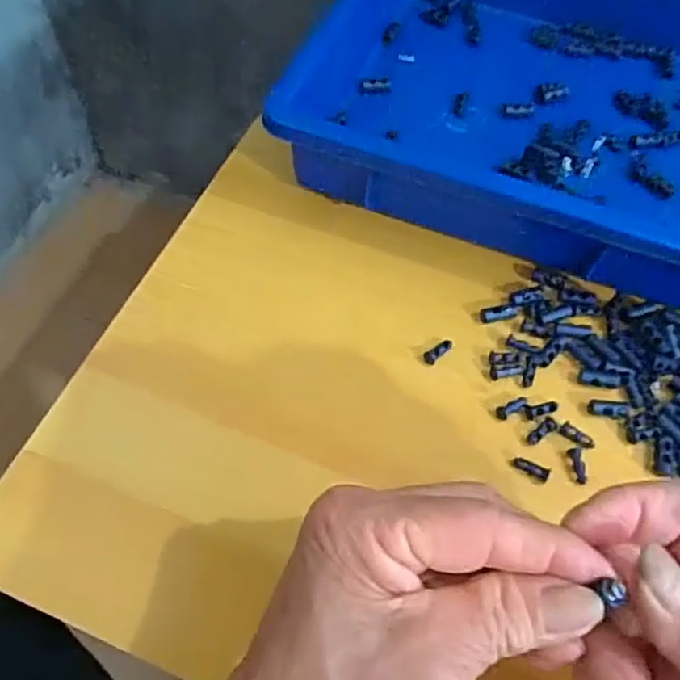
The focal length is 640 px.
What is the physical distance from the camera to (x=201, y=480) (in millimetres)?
288

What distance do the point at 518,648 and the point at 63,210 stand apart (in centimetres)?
100.5

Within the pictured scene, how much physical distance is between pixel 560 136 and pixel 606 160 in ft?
0.104

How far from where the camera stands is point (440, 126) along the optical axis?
1.320 ft

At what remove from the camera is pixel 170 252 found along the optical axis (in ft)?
1.146

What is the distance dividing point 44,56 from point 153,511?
81.9 cm

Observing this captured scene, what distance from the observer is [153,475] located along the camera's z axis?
286 millimetres

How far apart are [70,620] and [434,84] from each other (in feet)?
1.206

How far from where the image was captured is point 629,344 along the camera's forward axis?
32.5 cm

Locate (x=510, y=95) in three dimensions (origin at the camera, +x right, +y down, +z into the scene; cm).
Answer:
(11.1, -15.9, 42.0)

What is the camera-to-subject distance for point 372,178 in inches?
13.55

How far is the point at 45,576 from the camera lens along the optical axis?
0.865 ft

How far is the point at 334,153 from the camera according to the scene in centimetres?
33.9

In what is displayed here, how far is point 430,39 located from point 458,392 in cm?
26.5

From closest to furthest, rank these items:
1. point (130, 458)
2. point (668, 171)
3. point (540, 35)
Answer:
point (130, 458) < point (668, 171) < point (540, 35)

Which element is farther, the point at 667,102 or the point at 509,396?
the point at 667,102

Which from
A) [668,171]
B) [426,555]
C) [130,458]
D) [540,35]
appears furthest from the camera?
[540,35]

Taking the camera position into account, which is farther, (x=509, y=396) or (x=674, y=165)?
(x=674, y=165)

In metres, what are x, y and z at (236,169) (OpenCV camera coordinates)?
(-0.061, -0.101, 0.380)

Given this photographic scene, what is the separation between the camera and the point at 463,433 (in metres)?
0.307

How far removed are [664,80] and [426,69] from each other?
16.2 cm

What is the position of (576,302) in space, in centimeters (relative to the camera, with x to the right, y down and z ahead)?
(12.6, -2.0, 34.2)

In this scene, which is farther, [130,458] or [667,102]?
[667,102]
